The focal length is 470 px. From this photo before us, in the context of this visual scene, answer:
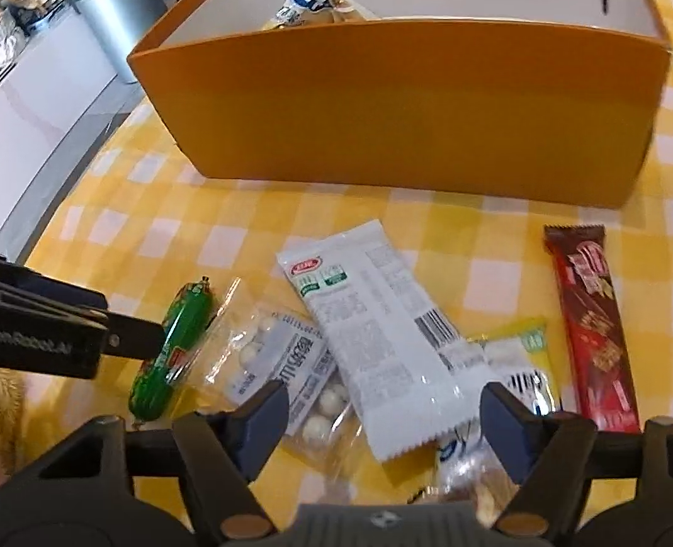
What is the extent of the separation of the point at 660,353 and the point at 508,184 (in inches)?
4.91

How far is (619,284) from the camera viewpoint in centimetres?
21.2

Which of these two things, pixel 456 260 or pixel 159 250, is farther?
pixel 159 250

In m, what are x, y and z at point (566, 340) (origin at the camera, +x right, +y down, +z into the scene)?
(0.110, 0.032, 0.206)

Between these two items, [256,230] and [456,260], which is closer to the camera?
[456,260]

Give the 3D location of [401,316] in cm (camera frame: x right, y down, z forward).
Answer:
(3.0, 2.0, 21.4)

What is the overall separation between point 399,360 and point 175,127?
0.697 feet

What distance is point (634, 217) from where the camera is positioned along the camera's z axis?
22.9 centimetres

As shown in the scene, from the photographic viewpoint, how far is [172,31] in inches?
10.90

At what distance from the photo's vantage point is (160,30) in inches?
10.54

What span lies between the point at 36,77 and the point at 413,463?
1.505m

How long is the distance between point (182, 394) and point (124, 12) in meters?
1.322

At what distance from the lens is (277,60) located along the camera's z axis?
0.222m

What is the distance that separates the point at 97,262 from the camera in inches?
12.62

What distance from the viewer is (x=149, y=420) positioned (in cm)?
23.8

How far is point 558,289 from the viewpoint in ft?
0.717

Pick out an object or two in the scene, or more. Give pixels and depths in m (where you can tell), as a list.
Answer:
- yellow-white packet (519, 365): 0.196 m
- long white packet (381, 327): 0.211 m
- small clear snack bag (466, 469)
- orange box (412, 107): 0.224 m
- green sausage stick (176, 352): 0.248 m
- red-brown bar (595, 321): 0.194 m

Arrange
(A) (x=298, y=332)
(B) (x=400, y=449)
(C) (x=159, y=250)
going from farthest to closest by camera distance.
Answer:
(C) (x=159, y=250), (A) (x=298, y=332), (B) (x=400, y=449)
